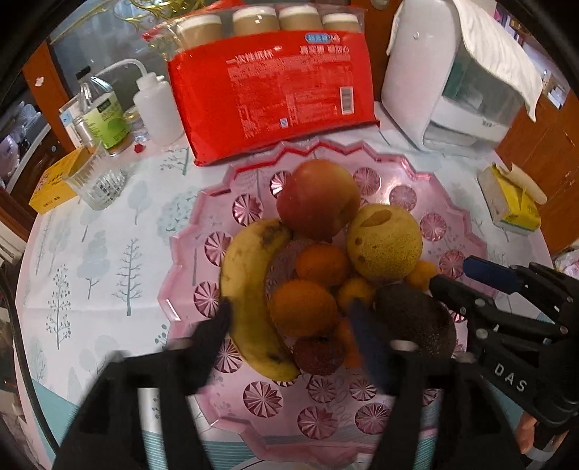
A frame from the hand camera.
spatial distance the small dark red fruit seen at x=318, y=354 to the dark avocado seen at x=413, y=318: 3 inches
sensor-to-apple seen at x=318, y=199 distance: 6 inches
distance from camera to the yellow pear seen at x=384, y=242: 6 inches
